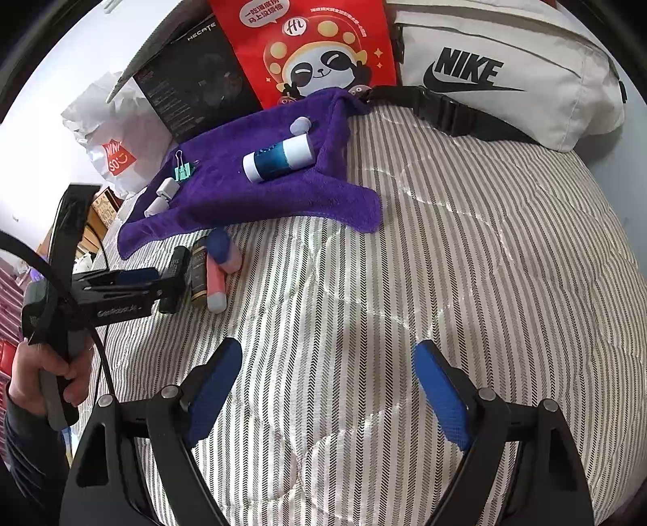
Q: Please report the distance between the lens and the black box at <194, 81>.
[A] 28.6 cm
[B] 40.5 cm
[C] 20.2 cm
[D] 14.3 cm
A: A
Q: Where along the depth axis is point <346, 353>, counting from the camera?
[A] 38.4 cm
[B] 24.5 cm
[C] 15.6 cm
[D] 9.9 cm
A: C
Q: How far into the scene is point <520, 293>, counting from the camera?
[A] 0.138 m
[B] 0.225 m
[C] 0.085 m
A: A
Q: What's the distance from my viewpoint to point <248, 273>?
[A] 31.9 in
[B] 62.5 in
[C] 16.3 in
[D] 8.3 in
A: D
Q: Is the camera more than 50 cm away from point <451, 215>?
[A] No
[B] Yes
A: A
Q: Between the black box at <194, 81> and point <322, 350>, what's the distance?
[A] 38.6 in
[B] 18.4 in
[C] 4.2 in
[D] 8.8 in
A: B
